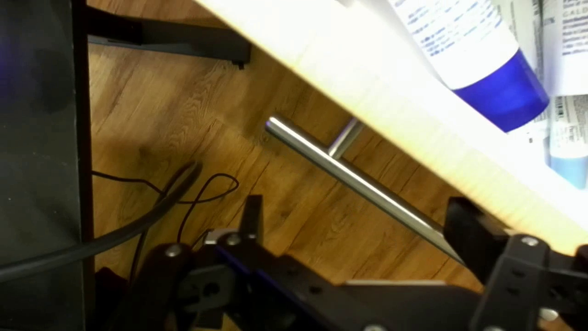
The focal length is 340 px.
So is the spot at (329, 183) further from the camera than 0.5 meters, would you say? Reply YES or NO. YES
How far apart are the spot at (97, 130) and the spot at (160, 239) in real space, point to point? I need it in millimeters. 352 millimeters
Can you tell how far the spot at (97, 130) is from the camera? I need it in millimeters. 928 millimeters
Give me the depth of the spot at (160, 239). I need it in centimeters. 99.4 centimeters
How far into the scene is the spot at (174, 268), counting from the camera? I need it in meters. 0.099 meters
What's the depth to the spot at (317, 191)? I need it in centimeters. 95.6 centimeters
